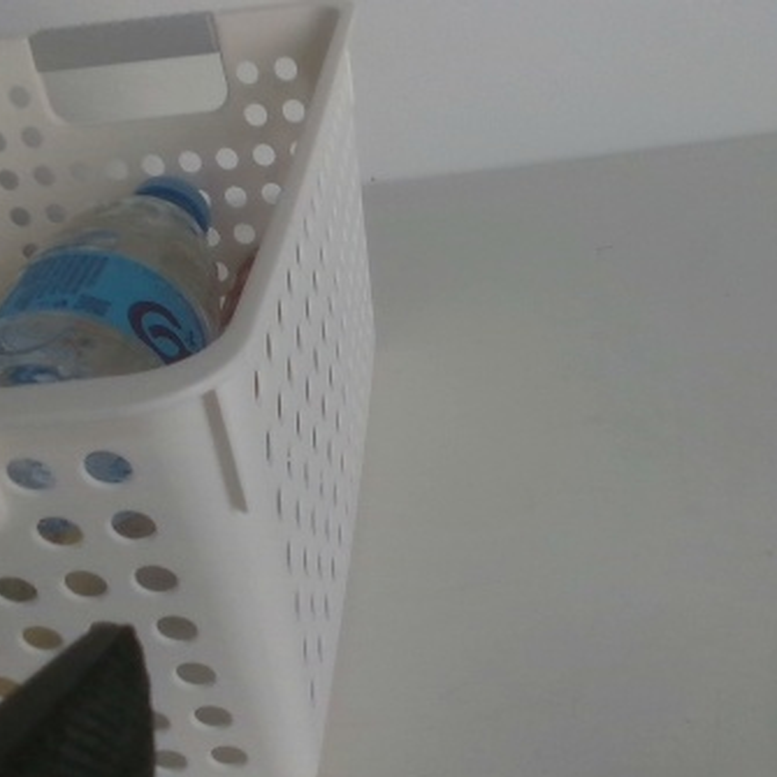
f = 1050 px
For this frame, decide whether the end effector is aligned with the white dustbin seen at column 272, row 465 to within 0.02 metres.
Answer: no
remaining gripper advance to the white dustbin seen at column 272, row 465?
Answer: 0.112 metres
